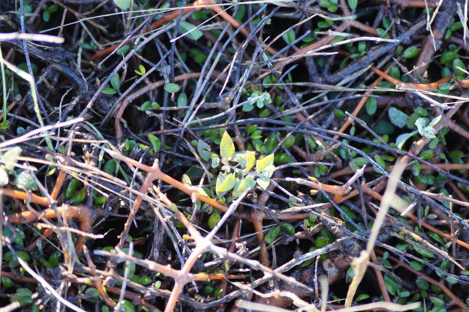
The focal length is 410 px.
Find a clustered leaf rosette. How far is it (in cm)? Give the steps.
Position in the image: (239, 170)
Opposite edges: (197, 148), (269, 182)
Span in pixels = sqrt((269 - 197)^2 + (182 - 148)^2) = 80 px
Physical span: about 4.4 cm
Distance = focal length * physical span / span in pixels = 410 * 4.4 / 80 = 22.6 cm
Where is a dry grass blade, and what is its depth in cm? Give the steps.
Position in the image: (374, 233)
Opposite edges: (345, 306), (401, 161)
Span in pixels = sqrt((401 - 345)^2 + (306 - 161)^2) = 155 px
Physical span: about 6.9 cm
Distance = focal length * physical span / span in pixels = 410 * 6.9 / 155 = 18.3 cm
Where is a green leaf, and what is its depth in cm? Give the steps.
Position in the image: (226, 146)
Opposite edges: (226, 131), (227, 158)
Span in pixels = sqrt((227 - 226)^2 + (158 - 131)^2) = 27 px
Physical span: about 1.5 cm
Distance = focal length * physical span / span in pixels = 410 * 1.5 / 27 = 22.8 cm
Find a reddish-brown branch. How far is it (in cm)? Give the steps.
Position in the image: (51, 214)
Opposite edges: (8, 215), (91, 224)
Span in pixels = sqrt((91 - 8)^2 + (224 - 215)^2) = 83 px
Physical span: about 4.2 cm
Distance = focal length * physical span / span in pixels = 410 * 4.2 / 83 = 20.7 cm
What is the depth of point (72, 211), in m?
0.205
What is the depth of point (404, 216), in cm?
25.0
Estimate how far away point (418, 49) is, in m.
0.267
